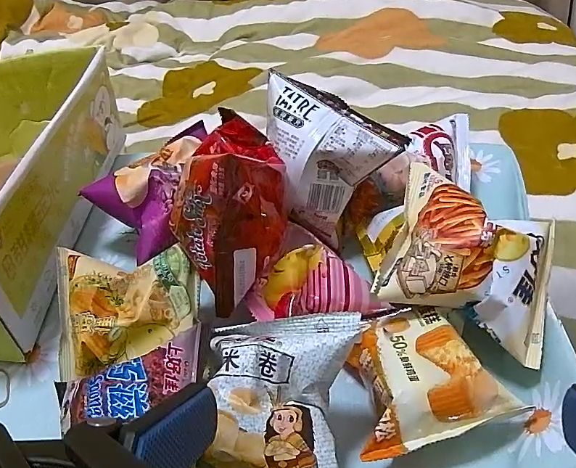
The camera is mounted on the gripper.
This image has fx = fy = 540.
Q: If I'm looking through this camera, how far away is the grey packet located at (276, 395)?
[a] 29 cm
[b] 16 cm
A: a
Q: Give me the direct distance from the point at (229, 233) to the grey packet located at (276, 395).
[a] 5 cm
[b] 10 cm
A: b
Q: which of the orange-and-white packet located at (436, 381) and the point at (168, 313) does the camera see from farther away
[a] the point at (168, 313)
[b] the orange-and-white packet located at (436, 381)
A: a
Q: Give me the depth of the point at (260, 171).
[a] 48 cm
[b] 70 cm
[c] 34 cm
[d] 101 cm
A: c
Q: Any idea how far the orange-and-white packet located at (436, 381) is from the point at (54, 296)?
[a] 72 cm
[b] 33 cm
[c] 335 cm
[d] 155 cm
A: b
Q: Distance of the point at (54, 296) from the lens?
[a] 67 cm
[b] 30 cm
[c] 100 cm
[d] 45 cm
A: d
